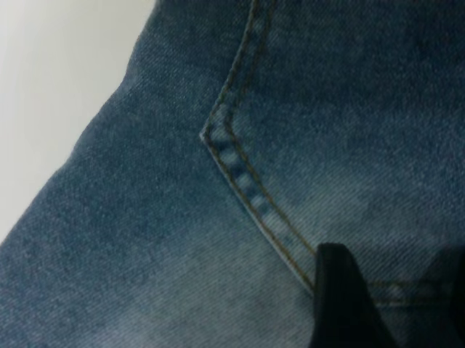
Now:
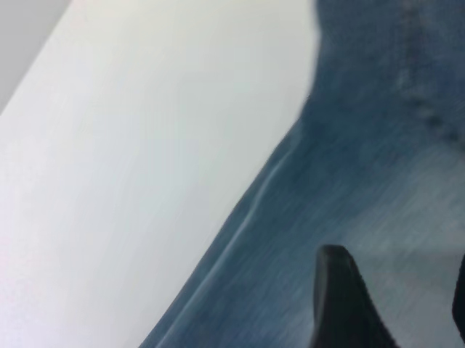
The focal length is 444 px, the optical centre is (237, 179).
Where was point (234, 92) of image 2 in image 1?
[33, 63]
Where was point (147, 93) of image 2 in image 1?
out of view
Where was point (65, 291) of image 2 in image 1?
out of view
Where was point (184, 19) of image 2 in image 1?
out of view
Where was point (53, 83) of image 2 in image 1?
out of view
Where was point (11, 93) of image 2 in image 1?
out of view
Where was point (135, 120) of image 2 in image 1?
out of view
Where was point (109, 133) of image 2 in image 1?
out of view
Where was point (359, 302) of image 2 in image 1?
on the gripper
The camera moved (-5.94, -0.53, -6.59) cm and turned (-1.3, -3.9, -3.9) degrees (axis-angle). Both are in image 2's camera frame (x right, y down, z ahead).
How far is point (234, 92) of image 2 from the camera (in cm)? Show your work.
Same point in image 1: (33, 63)
Lens distortion: small
Corrected for the turn = (33, 63) rotated by (1.3, 3.9, 3.9) degrees = (76, 43)
Parallax in x = 76 − 234 = -158 px
Pixels from centre = 76 − 237 = -161 px
Depth = (focal length × move right − pixels from centre × move ahead) ÷ parallax = (444 × (-5.94) − (-161) × (-6.59)) ÷ (-158) = (-2637.36 − 1060.99) ÷ (-158) = -3698.35 ÷ (-158) = 23.4 cm
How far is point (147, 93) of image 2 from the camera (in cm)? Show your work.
Same point in image 1: out of view, so can't triangulate
Depth ≈ 25.1 cm
